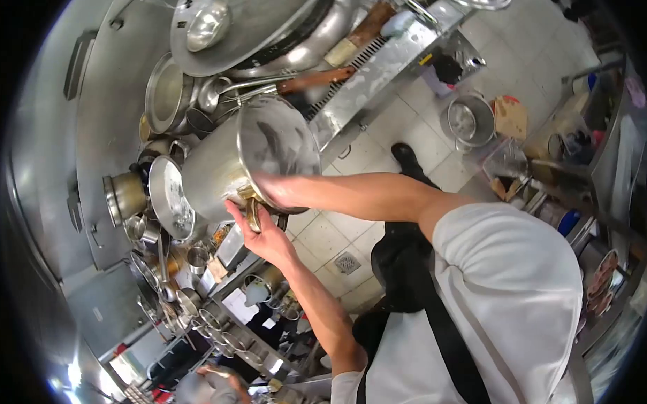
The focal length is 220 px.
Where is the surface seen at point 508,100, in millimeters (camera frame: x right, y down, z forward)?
(899, -503, 670)

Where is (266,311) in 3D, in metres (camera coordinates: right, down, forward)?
(-0.616, 1.165, 2.045)

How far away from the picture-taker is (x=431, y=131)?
111.5cm

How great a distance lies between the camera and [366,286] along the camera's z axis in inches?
60.43

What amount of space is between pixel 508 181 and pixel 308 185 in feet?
3.143

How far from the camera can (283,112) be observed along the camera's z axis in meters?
0.487

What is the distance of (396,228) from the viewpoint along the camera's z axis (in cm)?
54.4

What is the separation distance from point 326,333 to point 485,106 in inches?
45.84

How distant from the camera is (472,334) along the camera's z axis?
115 millimetres

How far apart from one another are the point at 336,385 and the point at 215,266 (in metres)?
0.751

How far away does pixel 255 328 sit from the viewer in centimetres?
174.5

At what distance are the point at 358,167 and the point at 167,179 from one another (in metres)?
1.000

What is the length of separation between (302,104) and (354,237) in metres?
1.077

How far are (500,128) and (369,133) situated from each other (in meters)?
0.738

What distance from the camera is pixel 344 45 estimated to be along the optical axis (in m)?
0.456

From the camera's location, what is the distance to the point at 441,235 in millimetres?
223

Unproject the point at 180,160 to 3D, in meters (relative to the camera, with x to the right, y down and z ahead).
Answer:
(-0.406, -0.115, 0.506)

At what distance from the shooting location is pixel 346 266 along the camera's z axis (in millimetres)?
1541
